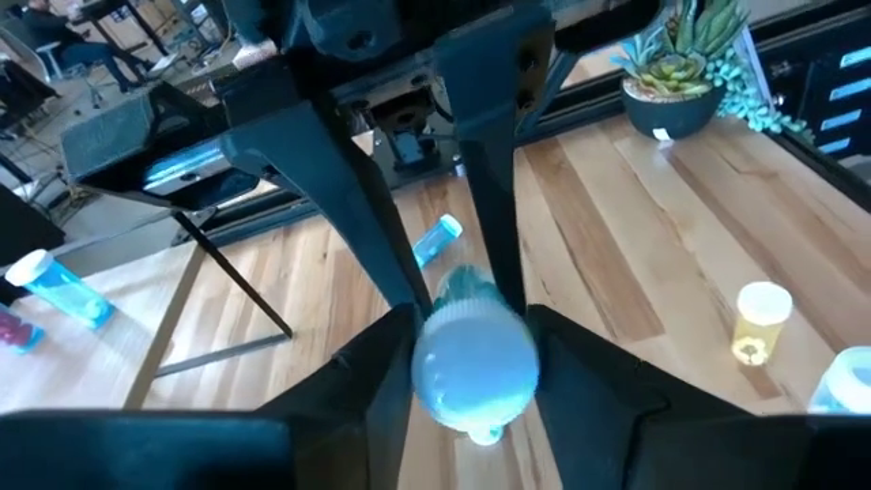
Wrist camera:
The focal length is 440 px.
(1) the depth at the yellow bottle at <764, 298>? Round it.
Solution: 0.26 m
(2) Determine the axial distance between the fingertips and the blue bottle at <37, 272>. Round it.
Solution: 0.17 m
(3) Measure the sideways offset of the blue bottle at <37, 272> from the jaws. Round it.
Solution: Left: 0.28 m
(4) Is the yellow bottle at <764, 298> located at the right of the gripper, in this picture?
Solution: Yes
